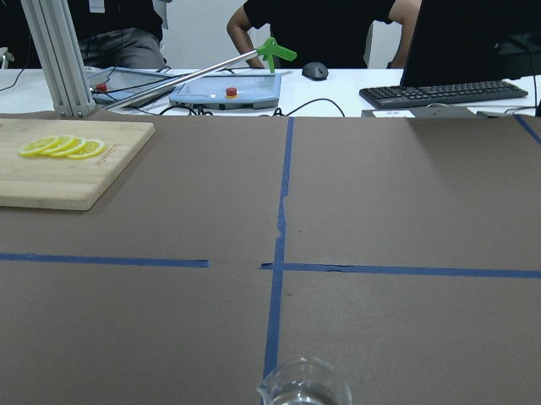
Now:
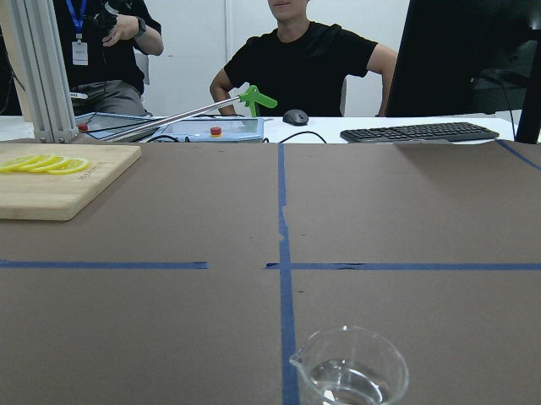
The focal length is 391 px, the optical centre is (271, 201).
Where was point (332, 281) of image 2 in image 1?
[319, 284]
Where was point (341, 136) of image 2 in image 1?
[359, 94]
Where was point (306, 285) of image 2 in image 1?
[295, 288]
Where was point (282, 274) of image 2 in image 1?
[275, 275]
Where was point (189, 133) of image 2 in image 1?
[205, 94]
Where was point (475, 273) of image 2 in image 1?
[454, 280]
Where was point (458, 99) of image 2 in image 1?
[480, 66]
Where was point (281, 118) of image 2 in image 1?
[300, 71]
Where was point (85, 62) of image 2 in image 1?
[102, 10]
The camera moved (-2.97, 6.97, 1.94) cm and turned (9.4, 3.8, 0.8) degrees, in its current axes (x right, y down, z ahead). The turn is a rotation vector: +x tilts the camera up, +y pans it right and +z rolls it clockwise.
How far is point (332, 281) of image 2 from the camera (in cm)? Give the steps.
Match in image 1: (319, 284)
Lens distortion: small
With the camera's turn undone = (319, 284) rotated by (-9.4, -3.8, -0.8) degrees = (296, 353)
Disparity in y = 353 - 281 = 72 px
Pixels from centre = 353 - 201 = 152 px
Depth = (focal length · move down - pixels from centre · move ahead) / disparity = (391 · 6.97 - 152 · 1.94) / 72 = (2725.27 - 294.88) / 72 = 2430.39 / 72 = 33.8 cm
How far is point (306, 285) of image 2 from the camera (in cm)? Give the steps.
Match in image 1: (295, 288)
Lens distortion: small
With the camera's turn undone = (295, 288) rotated by (-9.4, -3.8, -0.8) degrees = (271, 358)
Disparity in y = 358 - 285 = 73 px
Pixels from centre = 358 - 201 = 157 px
Depth = (focal length · move down - pixels from centre · move ahead) / disparity = (391 · 6.97 - 157 · 1.94) / 73 = (2725.27 - 304.58) / 73 = 2420.69 / 73 = 33.2 cm
